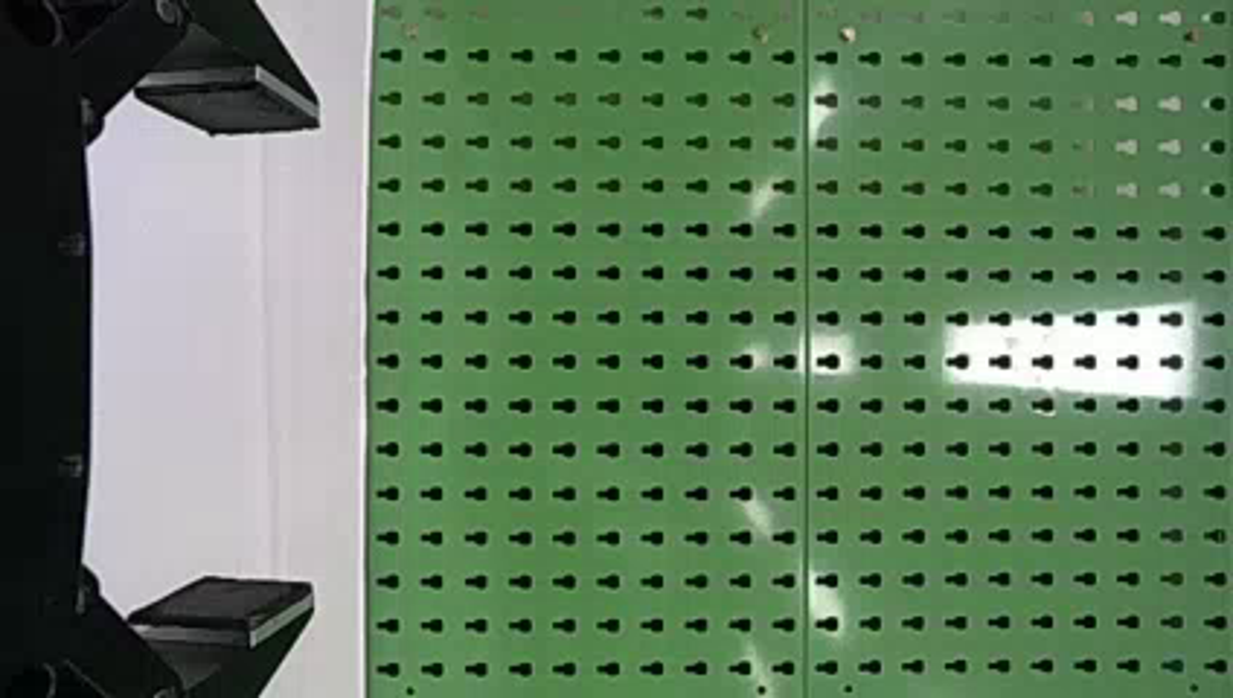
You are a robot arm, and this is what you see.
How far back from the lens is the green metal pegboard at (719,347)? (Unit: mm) 716 mm, roughly.
